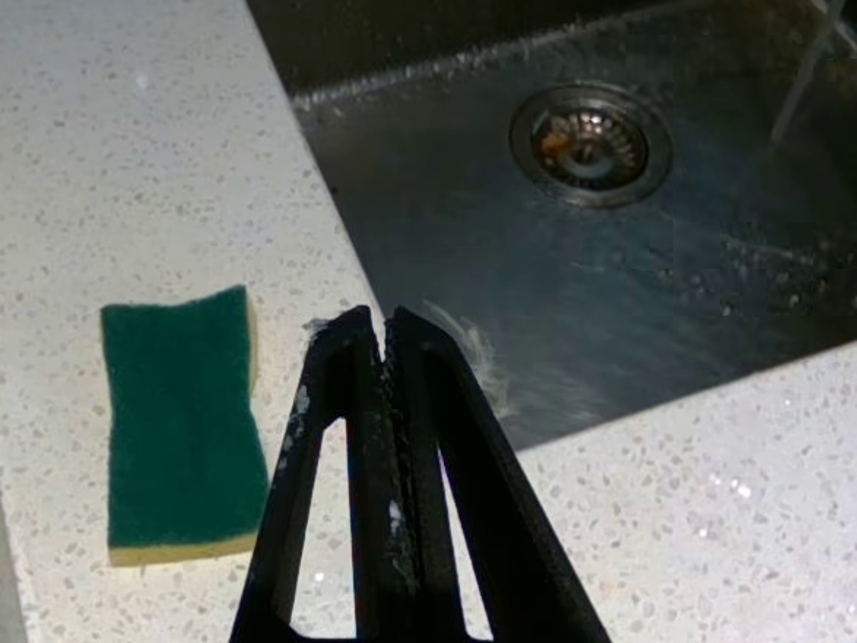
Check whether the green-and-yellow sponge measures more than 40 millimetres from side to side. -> Yes
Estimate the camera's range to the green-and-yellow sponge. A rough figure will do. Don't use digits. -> Three hundred forty millimetres
